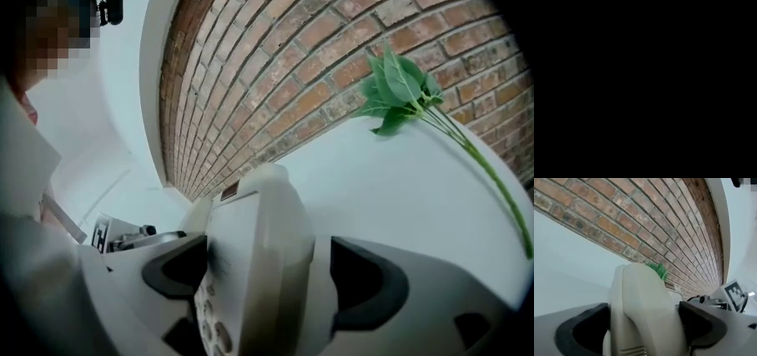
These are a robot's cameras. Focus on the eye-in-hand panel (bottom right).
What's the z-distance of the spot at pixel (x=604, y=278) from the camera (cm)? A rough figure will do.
About 27 cm from the camera.
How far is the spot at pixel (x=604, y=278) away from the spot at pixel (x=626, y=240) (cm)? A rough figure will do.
Somewhere around 21 cm.
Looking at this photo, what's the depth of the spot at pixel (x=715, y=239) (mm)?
About 729 mm.
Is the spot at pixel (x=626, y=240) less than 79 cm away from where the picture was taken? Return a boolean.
true
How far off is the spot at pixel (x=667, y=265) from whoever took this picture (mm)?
It's 617 mm away.
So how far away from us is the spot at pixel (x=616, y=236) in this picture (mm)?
It's 367 mm away.
